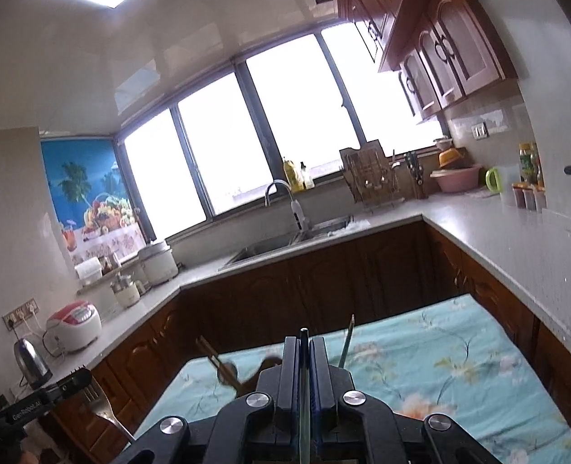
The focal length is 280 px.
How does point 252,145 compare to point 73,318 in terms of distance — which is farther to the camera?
point 252,145

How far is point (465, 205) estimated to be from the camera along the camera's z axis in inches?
42.64

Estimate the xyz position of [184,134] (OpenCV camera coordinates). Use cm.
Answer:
(-84.1, -83.6, 214.2)

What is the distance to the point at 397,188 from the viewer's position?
5.158 ft

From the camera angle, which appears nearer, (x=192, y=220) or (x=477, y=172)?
(x=477, y=172)

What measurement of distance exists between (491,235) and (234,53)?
2107mm

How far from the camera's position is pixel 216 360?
324mm

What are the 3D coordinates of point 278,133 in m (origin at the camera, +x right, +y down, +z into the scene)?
(-0.056, -0.741, 2.010)

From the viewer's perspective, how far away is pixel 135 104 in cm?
196.4

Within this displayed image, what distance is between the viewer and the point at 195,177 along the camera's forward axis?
2.200 meters

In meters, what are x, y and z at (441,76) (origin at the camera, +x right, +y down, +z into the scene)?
(0.674, -0.731, 0.977)

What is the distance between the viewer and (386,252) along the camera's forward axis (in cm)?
129.2

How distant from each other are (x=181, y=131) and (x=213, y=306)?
4.842 ft

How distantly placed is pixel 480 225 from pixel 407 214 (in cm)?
50.4

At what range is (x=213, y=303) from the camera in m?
1.559

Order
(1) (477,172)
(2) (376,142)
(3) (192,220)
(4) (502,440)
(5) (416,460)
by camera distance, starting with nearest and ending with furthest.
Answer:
(5) (416,460)
(4) (502,440)
(1) (477,172)
(2) (376,142)
(3) (192,220)

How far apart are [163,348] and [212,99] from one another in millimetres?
1854

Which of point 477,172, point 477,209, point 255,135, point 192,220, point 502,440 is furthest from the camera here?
point 192,220

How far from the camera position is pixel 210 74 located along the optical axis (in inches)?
77.63

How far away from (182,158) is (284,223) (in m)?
1.056

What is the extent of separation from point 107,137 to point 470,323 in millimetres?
2857

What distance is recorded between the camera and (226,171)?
84.99 inches

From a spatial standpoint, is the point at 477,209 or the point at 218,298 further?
the point at 218,298
